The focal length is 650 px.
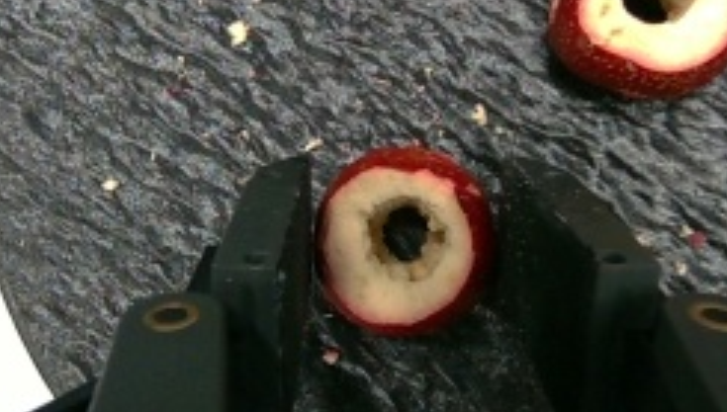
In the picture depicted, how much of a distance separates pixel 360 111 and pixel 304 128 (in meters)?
0.012

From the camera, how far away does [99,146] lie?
0.413 feet

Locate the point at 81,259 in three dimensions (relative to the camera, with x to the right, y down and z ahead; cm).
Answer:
(-5.4, 1.0, 12.4)

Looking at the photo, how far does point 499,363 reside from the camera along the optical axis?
0.116 metres

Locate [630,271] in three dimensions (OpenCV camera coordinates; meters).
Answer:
(0.028, 0.007, 0.068)

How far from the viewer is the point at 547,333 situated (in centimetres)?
8.2

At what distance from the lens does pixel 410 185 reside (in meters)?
0.084

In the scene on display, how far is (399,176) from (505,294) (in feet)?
0.129

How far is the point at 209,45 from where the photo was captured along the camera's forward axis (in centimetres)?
12.6

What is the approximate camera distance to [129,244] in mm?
125

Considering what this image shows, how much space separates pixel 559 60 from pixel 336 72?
0.041 m

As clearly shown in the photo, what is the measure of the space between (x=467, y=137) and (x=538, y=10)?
0.027 m

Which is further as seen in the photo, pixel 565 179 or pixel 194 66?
pixel 194 66

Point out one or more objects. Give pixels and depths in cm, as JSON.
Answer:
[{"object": "plate", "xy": [173, 22], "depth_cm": 12.7}]

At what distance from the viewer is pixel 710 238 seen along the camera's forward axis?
110 millimetres

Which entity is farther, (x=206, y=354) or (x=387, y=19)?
(x=387, y=19)

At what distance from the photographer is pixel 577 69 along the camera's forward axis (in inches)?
4.09

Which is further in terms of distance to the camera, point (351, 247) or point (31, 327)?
point (31, 327)
